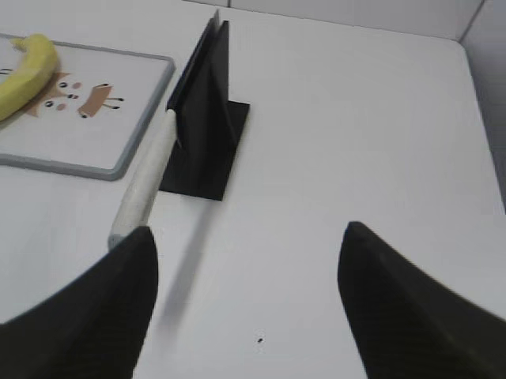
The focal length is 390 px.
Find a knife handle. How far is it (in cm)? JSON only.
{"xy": [144, 185], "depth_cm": 27.1}
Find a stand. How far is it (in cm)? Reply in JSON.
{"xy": [202, 118], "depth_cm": 38.1}
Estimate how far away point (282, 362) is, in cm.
32.1
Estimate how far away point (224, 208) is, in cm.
40.9
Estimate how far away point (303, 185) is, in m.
0.430
